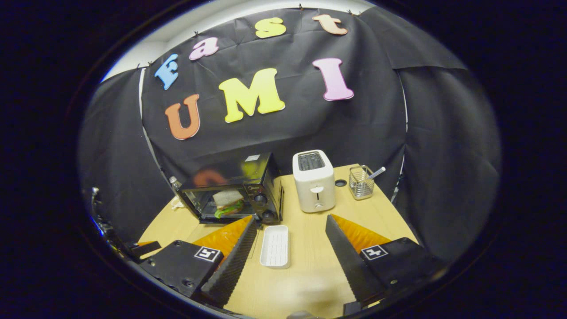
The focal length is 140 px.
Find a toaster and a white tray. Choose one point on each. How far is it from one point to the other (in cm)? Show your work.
Toaster: pixel (314, 180), depth ≈ 37.4 cm
White tray: pixel (275, 246), depth ≈ 30.8 cm
Offset across the image ≈ 21.9 cm
Depth offset = 37.4 − 30.8 = 6.6 cm
Distance = √(offset across the image² + depth offset²) = √(21.9² + 6.6²) = 22.9 cm
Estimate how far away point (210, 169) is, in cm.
49.9
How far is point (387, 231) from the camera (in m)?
0.262
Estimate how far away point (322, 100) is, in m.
0.641
